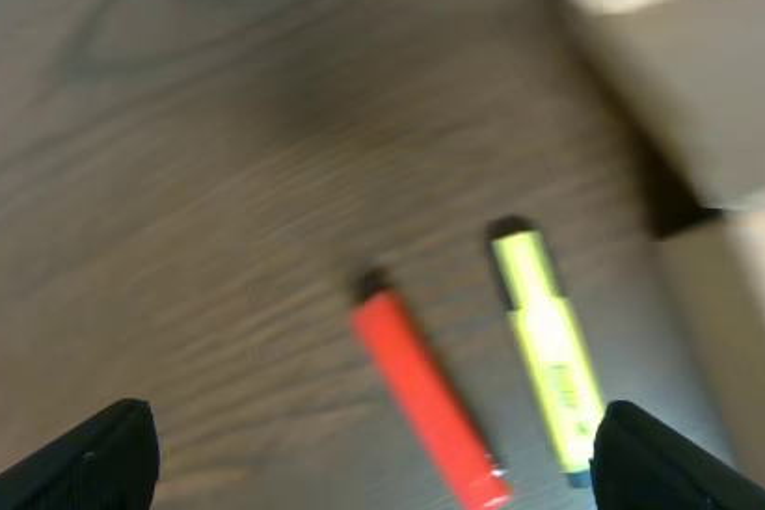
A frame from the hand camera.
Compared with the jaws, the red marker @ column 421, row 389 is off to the right.
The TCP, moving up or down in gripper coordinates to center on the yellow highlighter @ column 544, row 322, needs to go 8.9 cm down.
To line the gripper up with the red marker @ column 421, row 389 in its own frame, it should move 2.3 cm right and 10.8 cm down.
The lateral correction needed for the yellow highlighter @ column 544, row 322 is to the right.
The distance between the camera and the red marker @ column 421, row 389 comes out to 26.1 cm.
